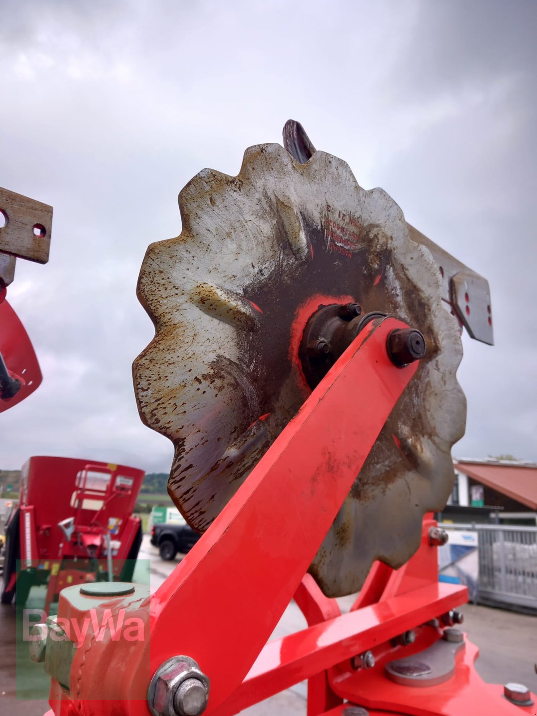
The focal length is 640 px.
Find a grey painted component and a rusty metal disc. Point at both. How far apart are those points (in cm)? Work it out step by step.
Grey painted component: pixel (425, 665), depth ~ 83.1 cm
Rusty metal disc: pixel (258, 337), depth ~ 66.8 cm
Difference in the image plane ~ 47.5 cm
Depth difference = 83.1 - 66.8 = 16.3 cm
Total distance = sqrt(difference in the image plane**2 + depth difference**2) = sqrt(47.5**2 + 16.3**2) = 50.2 cm
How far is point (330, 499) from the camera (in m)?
0.553
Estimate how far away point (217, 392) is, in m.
0.629
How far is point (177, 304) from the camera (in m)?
0.612
